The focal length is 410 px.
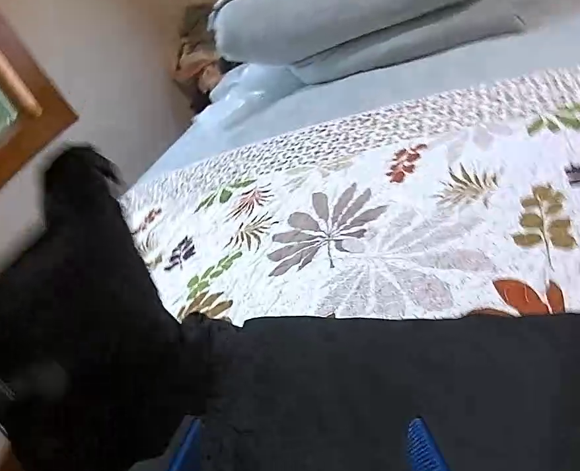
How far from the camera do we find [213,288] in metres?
0.52

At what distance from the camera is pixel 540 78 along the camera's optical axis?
1.737 ft

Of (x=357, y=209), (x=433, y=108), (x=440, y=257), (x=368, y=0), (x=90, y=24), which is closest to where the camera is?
(x=440, y=257)

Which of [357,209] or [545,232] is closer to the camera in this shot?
[545,232]

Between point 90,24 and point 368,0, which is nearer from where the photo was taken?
point 368,0

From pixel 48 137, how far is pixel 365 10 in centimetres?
141.4

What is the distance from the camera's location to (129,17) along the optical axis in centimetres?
190.3

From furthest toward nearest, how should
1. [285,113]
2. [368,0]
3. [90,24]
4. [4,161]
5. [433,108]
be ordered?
[90,24]
[4,161]
[285,113]
[368,0]
[433,108]

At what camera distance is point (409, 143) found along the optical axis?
1.902ft

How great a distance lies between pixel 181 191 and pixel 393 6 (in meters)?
0.65

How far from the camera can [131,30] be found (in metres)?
1.92

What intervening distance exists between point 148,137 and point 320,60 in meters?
1.24

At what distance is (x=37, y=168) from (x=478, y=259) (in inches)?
68.34

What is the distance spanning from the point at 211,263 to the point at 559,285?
17.90 inches

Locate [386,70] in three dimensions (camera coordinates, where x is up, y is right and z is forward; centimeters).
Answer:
(41.5, 22.7, 92.0)

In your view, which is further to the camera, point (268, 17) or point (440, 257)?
point (268, 17)

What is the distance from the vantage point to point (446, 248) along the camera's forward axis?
0.35m

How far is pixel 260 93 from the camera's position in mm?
1169

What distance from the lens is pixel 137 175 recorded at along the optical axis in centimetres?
189.8

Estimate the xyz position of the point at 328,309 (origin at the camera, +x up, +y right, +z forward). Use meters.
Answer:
(-0.069, 0.036, 0.376)

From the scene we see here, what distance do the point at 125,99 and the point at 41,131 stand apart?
0.50 m

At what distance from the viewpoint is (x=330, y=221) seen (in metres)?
0.51

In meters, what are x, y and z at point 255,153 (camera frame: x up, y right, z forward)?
(0.181, -0.076, 0.875)
